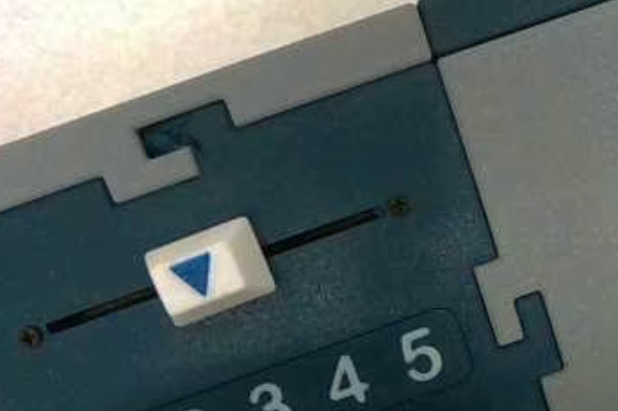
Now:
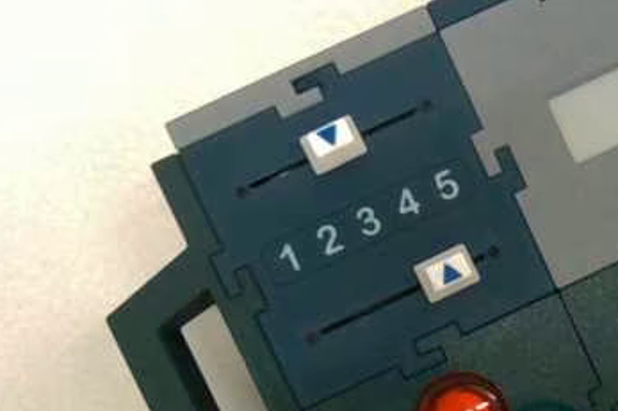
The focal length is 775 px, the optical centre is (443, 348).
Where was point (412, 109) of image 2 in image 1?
[369, 209]
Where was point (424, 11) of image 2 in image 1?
[413, 15]
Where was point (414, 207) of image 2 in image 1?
[357, 390]
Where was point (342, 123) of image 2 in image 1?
[227, 241]
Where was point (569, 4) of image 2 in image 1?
out of view
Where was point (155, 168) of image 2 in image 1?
out of view
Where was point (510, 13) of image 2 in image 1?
[578, 38]
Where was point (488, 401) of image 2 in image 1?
out of view
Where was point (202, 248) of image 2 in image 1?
out of view
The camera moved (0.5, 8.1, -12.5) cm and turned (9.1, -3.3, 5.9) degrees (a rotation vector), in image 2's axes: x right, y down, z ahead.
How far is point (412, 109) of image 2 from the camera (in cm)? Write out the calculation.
Match in image 1: (369, 209)
Lens distortion: small
Corrected for the turn = (369, 209) rotated by (-9.1, 3.3, -5.9) degrees = (407, 340)
Disparity in y = 340 - 109 = 231 px
Pixels from centre = 340 - 348 = -8 px
Depth = (focal length * move down - pixels from centre * move ahead) / disparity = (775 * 8.1 - (-8) * (-12.5)) / 231 = (6277.5 - 100) / 231 = 6177.5 / 231 = 26.7 cm
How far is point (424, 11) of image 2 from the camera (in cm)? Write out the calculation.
Match in image 1: (413, 15)
Lens distortion: small
Corrected for the turn = (413, 15) rotated by (-9.1, 3.3, -5.9) degrees = (432, 155)
Disparity in y = 155 - 11 = 144 px
Pixels from centre = 155 - 348 = -193 px
Depth = (focal length * move down - pixels from centre * move ahead) / disparity = (775 * 8.1 - (-193) * (-12.5)) / 144 = (6277.5 - 2412.5) / 144 = 3865 / 144 = 26.8 cm
